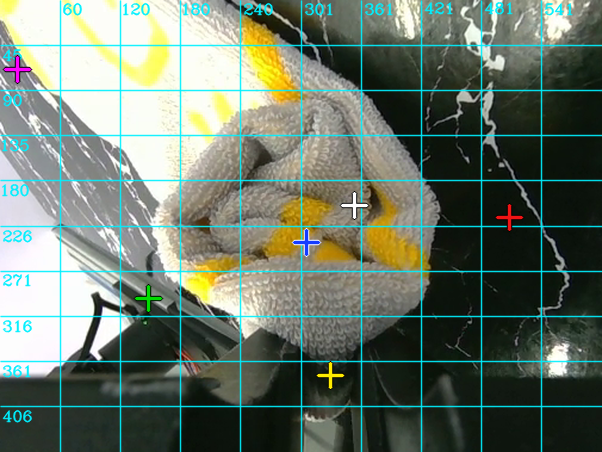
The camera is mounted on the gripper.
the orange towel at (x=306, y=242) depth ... 11.0 centimetres.
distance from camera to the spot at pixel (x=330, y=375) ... 10.2 centimetres.
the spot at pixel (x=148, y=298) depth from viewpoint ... 47.6 centimetres.
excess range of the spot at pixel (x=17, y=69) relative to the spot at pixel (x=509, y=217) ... 22.2 centimetres.
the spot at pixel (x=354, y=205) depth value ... 11.4 centimetres.
